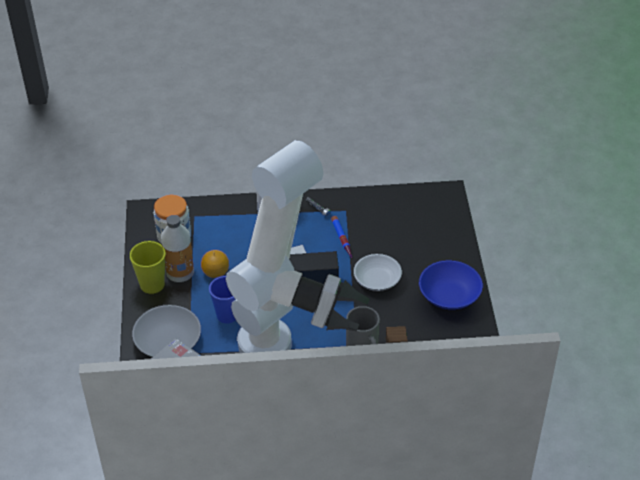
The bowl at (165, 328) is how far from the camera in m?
2.71 meters
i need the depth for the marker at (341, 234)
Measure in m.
2.89 meters
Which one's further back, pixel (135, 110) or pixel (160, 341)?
pixel (135, 110)
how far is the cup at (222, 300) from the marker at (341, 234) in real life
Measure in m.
0.38 meters
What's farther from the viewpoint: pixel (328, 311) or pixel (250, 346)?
pixel (250, 346)
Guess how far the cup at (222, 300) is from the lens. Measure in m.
2.66 meters
